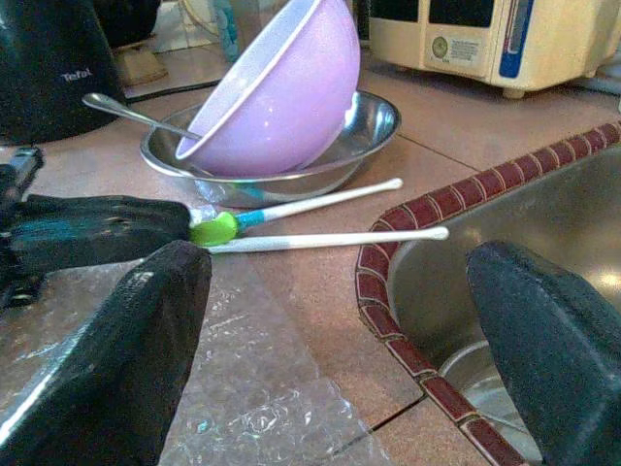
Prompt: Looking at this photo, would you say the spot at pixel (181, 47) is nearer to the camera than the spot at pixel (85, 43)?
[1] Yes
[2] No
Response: 2

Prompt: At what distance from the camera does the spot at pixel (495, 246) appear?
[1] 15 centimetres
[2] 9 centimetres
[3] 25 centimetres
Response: 2

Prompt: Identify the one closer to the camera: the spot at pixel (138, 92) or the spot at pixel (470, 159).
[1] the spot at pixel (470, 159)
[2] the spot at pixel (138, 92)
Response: 1

